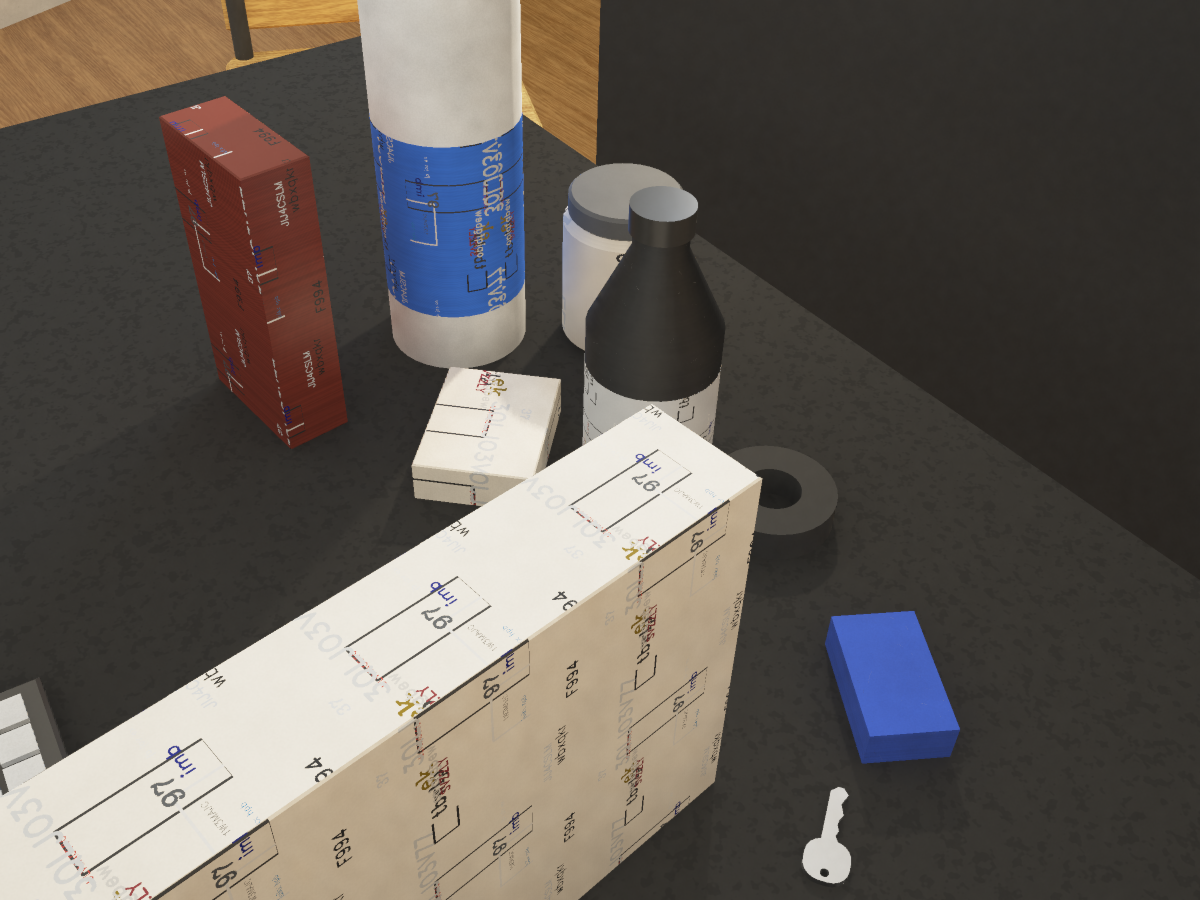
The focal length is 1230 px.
(1) Range to the point at [567, 784]?
Solution: 450 mm
(2) is the camera less than 1500 mm away from the box at [485, 435]
Write 1 for yes and 0 for no.
Solution: 1
(3) How far is the key at [828, 847] from me, looking through this camera?
Solution: 534 mm
(4) Is the point at [714, 831] less than 350 mm away from where the picture was taken? Write 1 for yes and 0 for no.
Solution: 0
